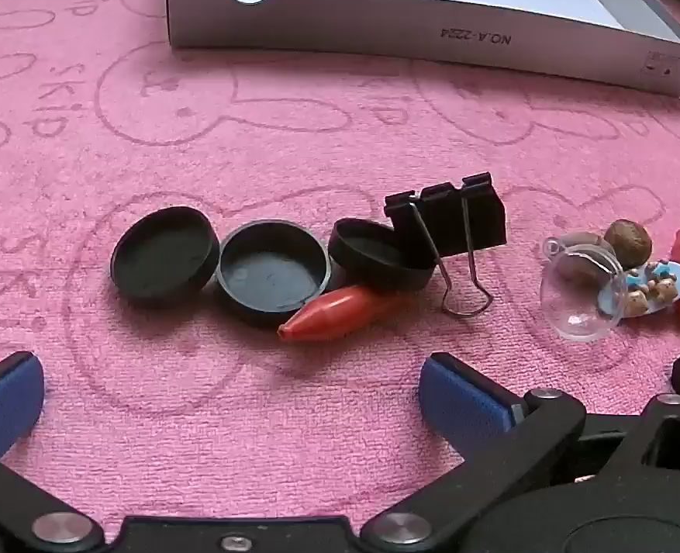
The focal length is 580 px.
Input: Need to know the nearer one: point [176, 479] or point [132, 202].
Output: That would be point [176, 479].
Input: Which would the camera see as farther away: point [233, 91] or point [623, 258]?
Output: Point [233, 91] is the more distant one.
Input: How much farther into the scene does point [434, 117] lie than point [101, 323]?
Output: Point [434, 117] sits 8.2cm further back.
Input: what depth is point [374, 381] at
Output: I'd say 16.5cm.
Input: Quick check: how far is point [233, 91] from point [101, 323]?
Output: Approximately 12.3cm.
